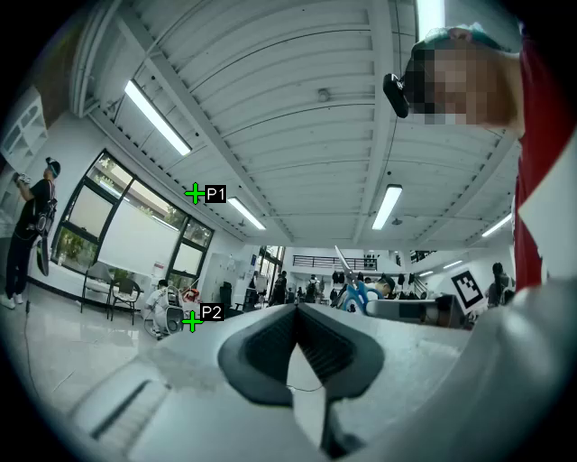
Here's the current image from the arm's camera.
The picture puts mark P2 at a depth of 229 cm.
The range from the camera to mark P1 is 270 cm.
